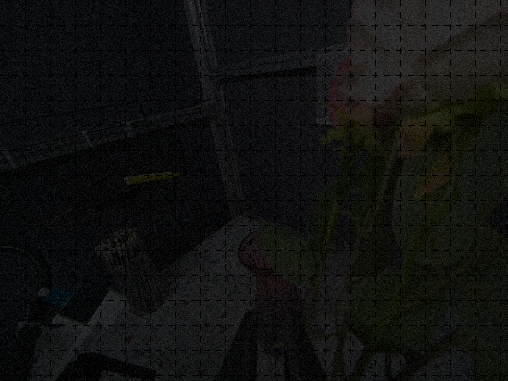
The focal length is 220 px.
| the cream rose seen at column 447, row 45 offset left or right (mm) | 53 right |
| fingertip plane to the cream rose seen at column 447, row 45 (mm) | 19 |
